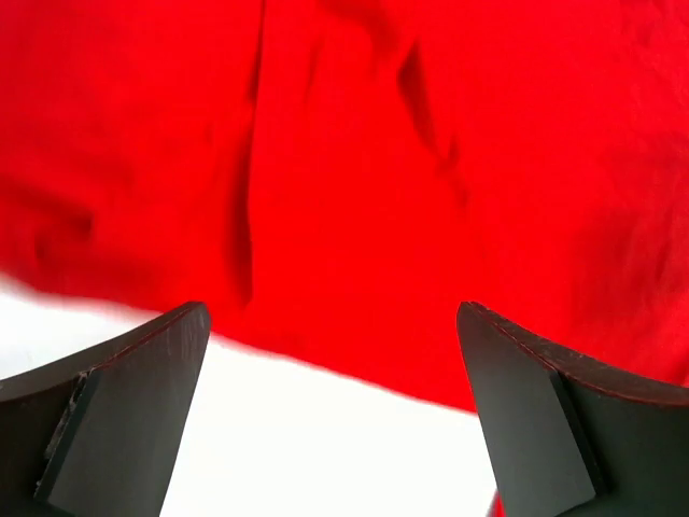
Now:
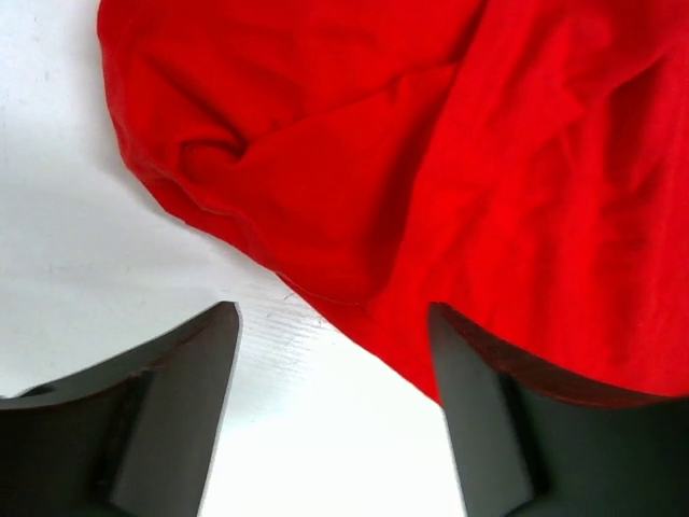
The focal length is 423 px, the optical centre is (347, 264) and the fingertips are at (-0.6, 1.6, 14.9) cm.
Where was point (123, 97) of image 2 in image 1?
out of view
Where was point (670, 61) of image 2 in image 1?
[421, 47]
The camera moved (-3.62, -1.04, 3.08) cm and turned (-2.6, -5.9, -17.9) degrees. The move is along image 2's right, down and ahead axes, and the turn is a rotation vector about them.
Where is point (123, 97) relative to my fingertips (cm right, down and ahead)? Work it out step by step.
Same point in image 1: out of view, so can't triangulate
Estimated depth: about 13.6 cm
Right of the camera = (x - centre x) * depth / focal length = (123 - 347) * 13.6 / 423 = -7.2 cm
Down from the camera = (y - centre y) * depth / focal length = (97 - 264) * 13.6 / 423 = -5.4 cm
From the fingertips = (right, down, depth) - fingertips = (-7.2, -5.4, 13.6) - (-0.6, 1.6, 14.9) = (-6.6, -7.0, -1.3) cm
Is that point where the fingertips would close? no
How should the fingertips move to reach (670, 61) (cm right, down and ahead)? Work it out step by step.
Same point in image 1: (421, 47)
Lens distortion: small
Corrected for the turn = (421, 47) rotated by (2.6, 5.9, 17.9) degrees = (539, 57)
Disparity in x = 539 - 670 = -131 px
Pixels from centre = 539 - 347 = 192 px
Depth = (focal length * move right - pixels from centre * move ahead) / disparity = (423 * (-3.62) - 192 * 3.08) / (-131) = (-1531.26 - 591.36) / (-131) = -2122.62 / (-131) = 16.2 cm
Right of the camera: about 12.5 cm
Down from the camera: about -7.9 cm
From the fingertips = (right, down, depth) - fingertips = (12.5, -7.9, 16.2) - (-0.6, 1.6, 14.9) = (13.1, -9.5, 1.3) cm
Is that point where the fingertips would close? no
